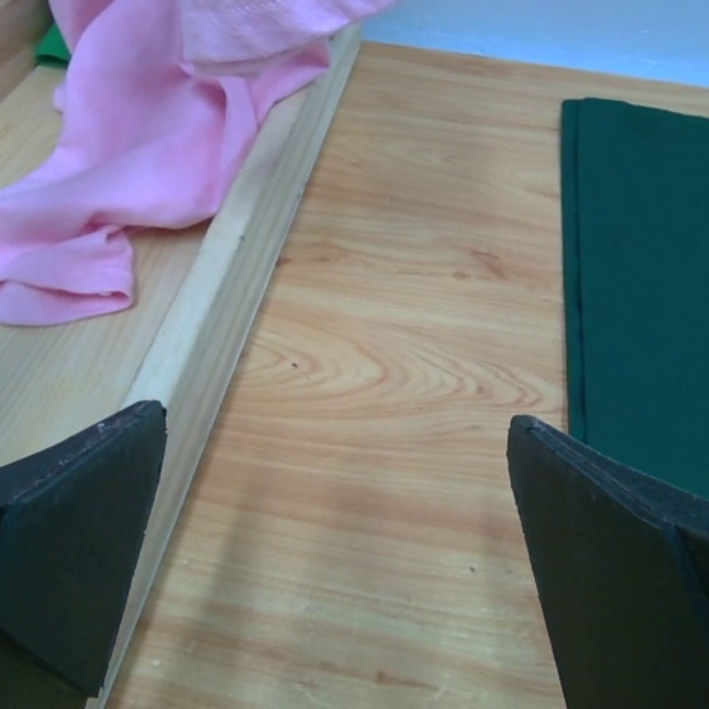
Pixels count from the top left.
### What is the fingertip distance to the pink cloth near column 162, row 121 in cm?
25.5

